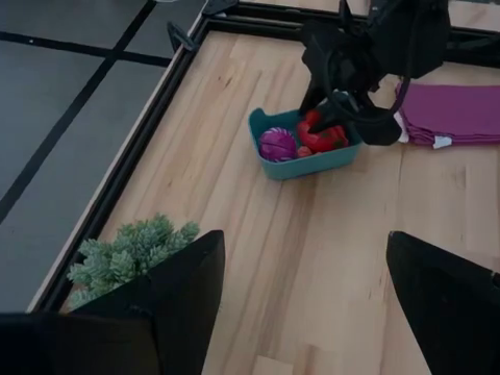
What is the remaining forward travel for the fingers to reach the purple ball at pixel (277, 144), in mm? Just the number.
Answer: 362
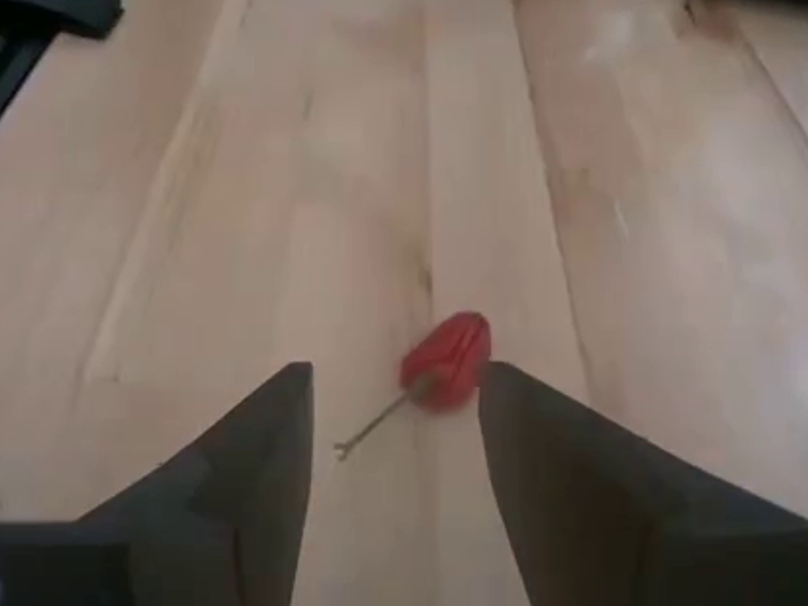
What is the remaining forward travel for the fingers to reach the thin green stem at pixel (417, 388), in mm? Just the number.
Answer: 55
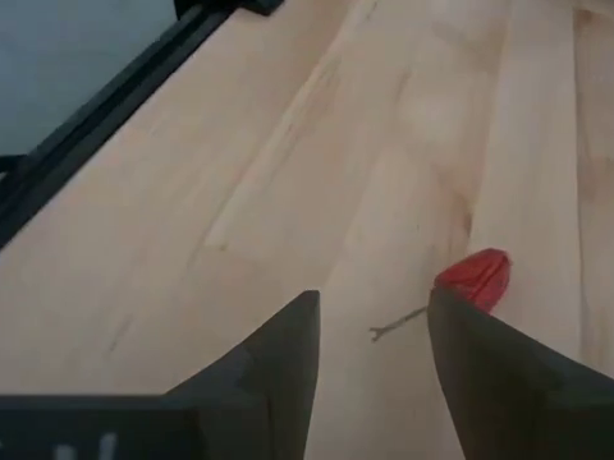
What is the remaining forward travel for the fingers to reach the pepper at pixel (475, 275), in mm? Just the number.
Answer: 33
